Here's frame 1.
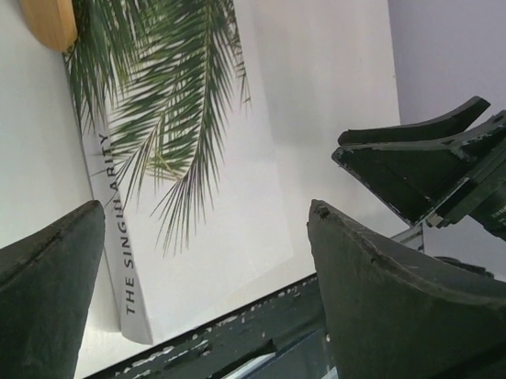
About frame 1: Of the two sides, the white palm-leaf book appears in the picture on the left.
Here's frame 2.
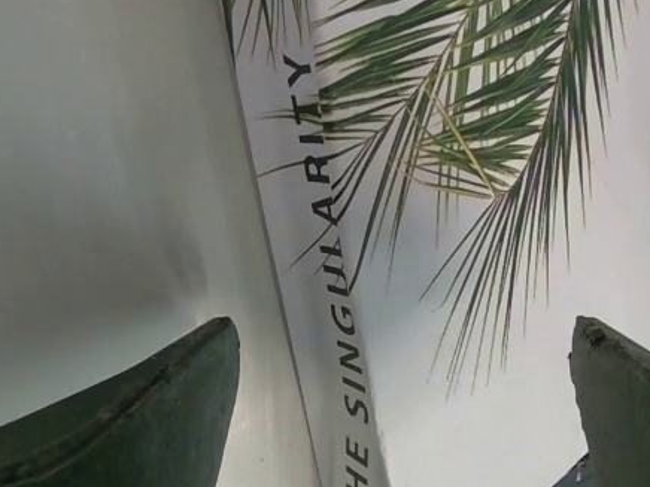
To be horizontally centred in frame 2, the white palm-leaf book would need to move left.
